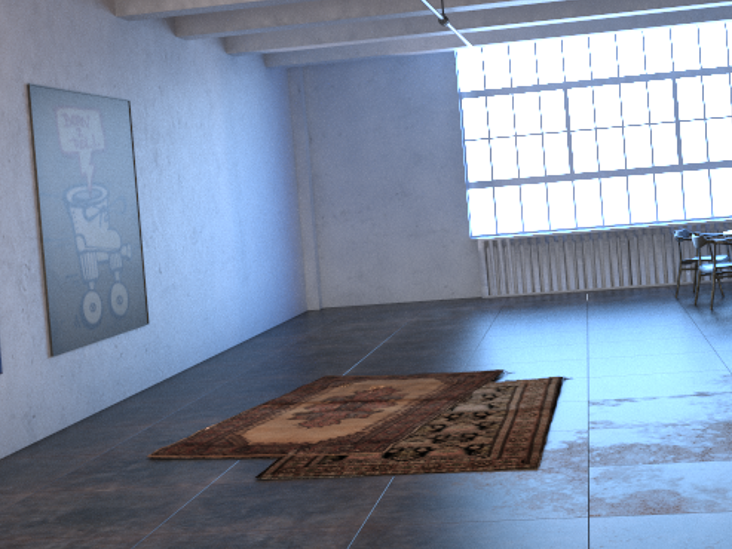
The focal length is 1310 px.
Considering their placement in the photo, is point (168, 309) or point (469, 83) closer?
point (168, 309)

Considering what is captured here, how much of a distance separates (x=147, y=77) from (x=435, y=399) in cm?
490

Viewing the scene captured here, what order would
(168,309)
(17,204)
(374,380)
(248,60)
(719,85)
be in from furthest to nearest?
(719,85) > (248,60) > (168,309) > (374,380) > (17,204)

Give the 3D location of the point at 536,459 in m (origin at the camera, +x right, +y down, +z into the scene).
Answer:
(0.99, 1.07, 7.68)

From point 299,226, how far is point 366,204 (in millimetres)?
1043

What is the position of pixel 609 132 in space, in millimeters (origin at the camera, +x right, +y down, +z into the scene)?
(3483, -2033, 18775)

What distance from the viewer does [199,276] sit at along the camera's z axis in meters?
14.2

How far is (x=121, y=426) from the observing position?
10190 millimetres

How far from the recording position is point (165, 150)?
13.3 m

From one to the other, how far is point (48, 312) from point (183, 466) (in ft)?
7.73

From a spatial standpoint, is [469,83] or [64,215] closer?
[64,215]

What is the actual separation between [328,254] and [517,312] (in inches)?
156

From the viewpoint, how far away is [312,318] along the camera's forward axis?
18.0m

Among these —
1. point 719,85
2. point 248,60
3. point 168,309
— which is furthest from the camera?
point 719,85

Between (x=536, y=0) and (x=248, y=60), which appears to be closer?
(x=536, y=0)

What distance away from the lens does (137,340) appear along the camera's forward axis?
12109mm

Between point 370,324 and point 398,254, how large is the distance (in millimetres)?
2962

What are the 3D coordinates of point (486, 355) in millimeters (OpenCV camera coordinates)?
(1147, 768, 12597)

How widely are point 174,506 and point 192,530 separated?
59cm

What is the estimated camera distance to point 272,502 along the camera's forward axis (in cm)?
722

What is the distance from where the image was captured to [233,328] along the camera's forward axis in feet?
50.3

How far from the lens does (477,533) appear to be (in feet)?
20.4

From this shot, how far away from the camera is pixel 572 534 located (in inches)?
239
